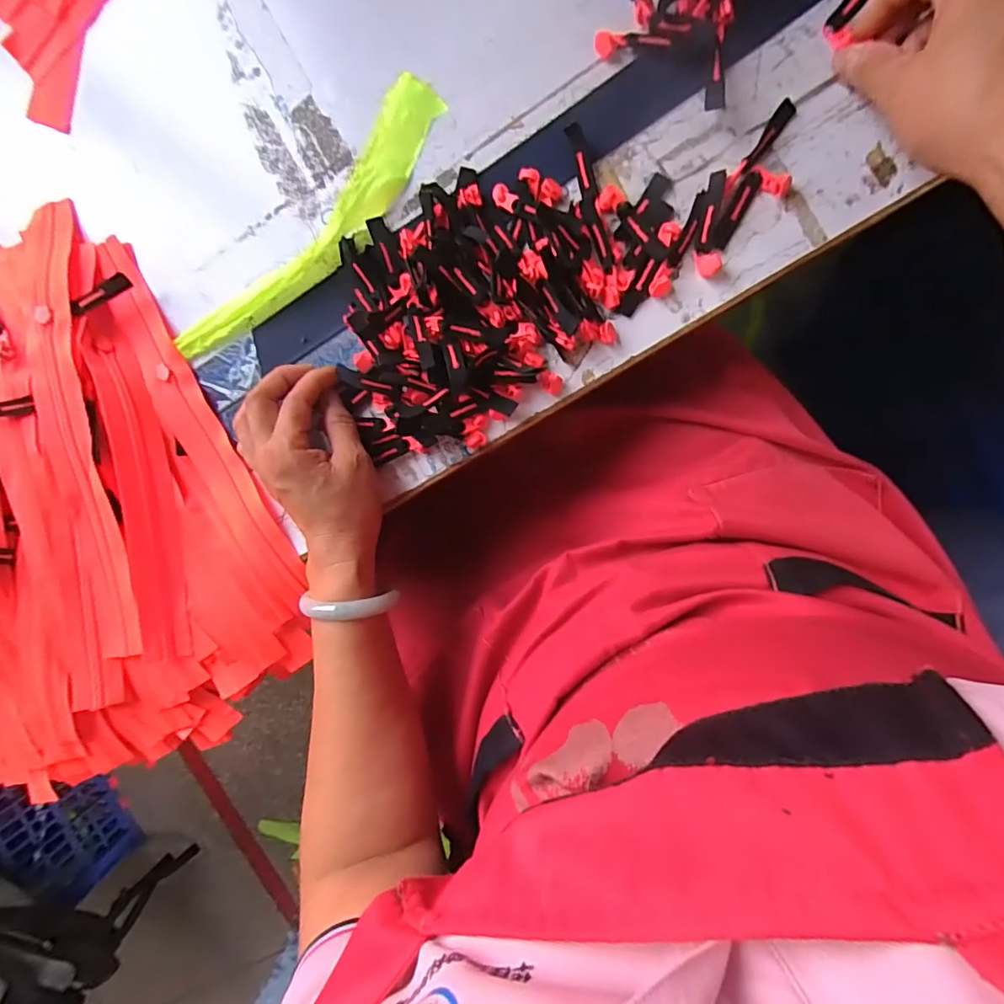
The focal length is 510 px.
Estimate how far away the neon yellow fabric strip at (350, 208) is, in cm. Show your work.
Edge pixels: (427, 83), (188, 361)
Actual size: about 25.9 cm
Size in the image = sqrt((427 - 188)^2 + (361 - 83)^2) = 367 px
Distance from the camera = focal length * actual size / size in the image = 510 * 25.9 / 367 = 36.0 cm
